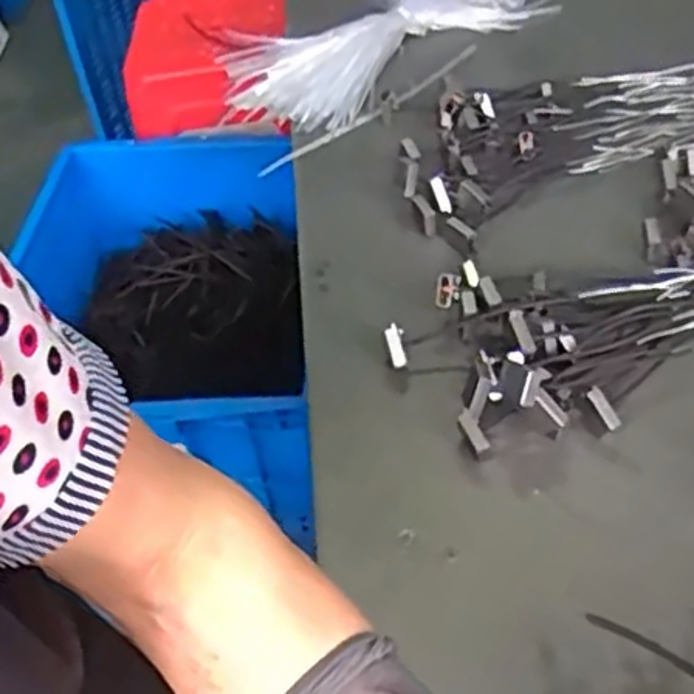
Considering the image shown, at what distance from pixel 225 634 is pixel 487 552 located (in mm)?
280

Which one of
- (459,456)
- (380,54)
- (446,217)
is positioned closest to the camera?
(459,456)

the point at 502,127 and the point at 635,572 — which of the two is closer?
the point at 635,572

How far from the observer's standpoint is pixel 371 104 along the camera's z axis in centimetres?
101.2

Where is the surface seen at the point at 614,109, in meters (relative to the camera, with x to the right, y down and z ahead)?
(0.291, -0.259, 0.969)

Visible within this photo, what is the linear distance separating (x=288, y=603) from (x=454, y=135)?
625 mm

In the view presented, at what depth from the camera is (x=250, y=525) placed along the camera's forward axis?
408 millimetres

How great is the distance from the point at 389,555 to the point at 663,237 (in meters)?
0.389

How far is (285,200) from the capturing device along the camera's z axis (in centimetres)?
135.7

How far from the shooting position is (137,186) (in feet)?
4.572

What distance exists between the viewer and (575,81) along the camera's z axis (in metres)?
1.014

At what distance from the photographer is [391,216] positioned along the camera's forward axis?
2.884 feet

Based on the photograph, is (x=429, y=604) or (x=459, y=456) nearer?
(x=429, y=604)

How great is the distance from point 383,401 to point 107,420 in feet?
1.405

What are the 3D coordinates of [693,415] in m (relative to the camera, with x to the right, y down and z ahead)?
(0.263, 0.052, 0.679)

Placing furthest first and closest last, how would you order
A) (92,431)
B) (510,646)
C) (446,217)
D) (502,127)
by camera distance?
1. (502,127)
2. (446,217)
3. (510,646)
4. (92,431)

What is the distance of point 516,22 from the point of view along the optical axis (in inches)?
44.34

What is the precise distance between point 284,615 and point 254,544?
0.108ft

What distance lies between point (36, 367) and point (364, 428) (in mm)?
449

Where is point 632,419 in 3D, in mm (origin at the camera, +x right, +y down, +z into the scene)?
(217, 54, 682)

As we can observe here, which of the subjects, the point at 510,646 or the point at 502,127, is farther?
the point at 502,127

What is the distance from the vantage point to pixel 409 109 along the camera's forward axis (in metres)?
1.010

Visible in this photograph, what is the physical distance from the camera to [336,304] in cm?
84.1
